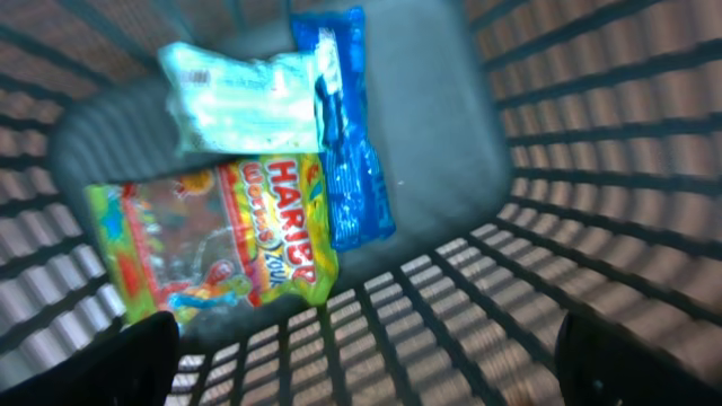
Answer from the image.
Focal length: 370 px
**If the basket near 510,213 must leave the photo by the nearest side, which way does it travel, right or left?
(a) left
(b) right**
(b) right

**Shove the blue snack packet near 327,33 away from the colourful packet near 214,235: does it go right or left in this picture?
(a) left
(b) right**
(b) right

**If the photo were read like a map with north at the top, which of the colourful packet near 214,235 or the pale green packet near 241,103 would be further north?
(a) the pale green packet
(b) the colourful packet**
(a) the pale green packet

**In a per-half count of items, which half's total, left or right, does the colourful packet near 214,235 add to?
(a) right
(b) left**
(b) left

